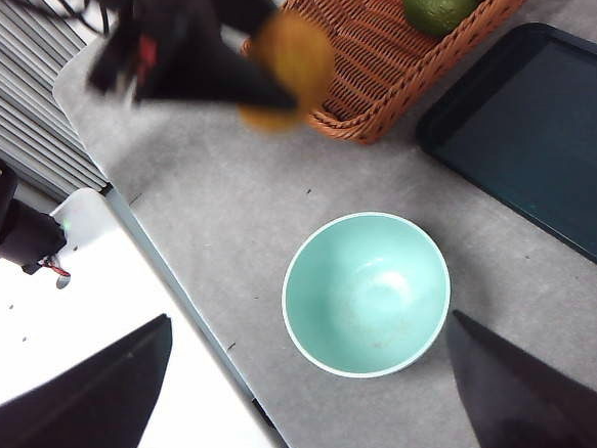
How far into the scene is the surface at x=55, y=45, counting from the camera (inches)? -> It's about 55.5 inches away.
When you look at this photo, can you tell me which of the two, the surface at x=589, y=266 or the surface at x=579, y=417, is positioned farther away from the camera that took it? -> The surface at x=589, y=266, by depth.
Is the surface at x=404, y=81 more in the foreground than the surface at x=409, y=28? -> yes
